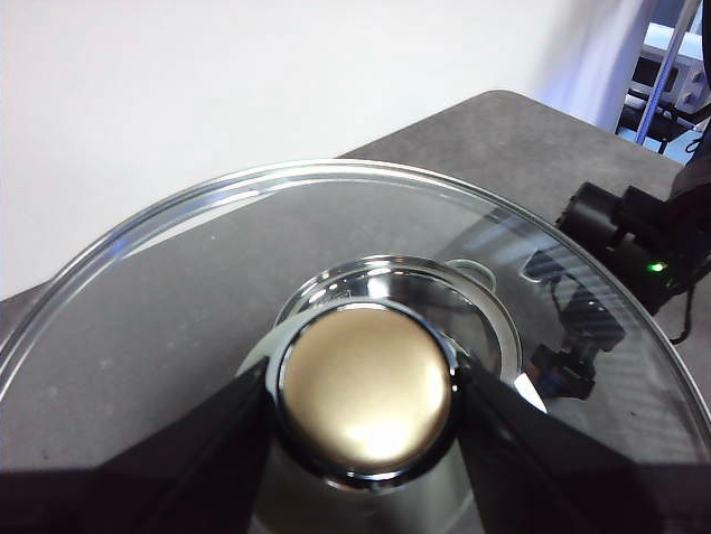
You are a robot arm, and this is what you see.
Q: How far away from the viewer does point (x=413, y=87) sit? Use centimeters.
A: Approx. 101.9 centimeters
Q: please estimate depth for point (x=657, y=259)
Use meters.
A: Approx. 0.388 meters
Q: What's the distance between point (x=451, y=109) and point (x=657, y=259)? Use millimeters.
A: Approx. 807 millimeters
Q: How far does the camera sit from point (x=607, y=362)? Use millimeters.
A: Approx. 332 millimeters
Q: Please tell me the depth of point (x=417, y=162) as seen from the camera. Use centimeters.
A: Approx. 96.6 centimeters
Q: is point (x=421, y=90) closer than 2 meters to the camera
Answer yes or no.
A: Yes
